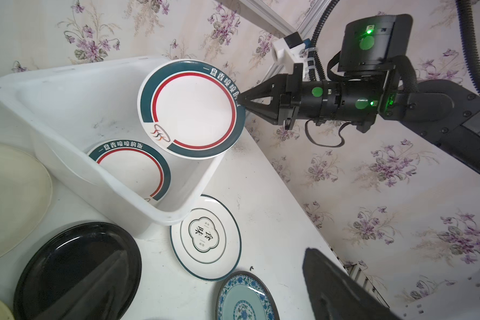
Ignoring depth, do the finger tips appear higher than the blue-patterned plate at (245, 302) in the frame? yes
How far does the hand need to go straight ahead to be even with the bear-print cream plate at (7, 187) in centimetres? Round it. 19 centimetres
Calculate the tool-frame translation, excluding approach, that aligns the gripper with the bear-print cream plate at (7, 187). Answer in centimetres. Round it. 34 centimetres left / 9 centimetres down
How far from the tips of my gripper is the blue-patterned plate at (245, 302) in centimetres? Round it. 37 centimetres
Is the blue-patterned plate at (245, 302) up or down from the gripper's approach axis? down
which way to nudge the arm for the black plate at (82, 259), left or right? left
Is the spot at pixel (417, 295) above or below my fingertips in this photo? below
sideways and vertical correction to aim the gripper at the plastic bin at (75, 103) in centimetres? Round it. 27 centimetres left; 1 centimetre up
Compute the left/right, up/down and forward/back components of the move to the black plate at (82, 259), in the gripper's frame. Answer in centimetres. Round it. 21 centimetres left / 18 centimetres down / 13 centimetres forward
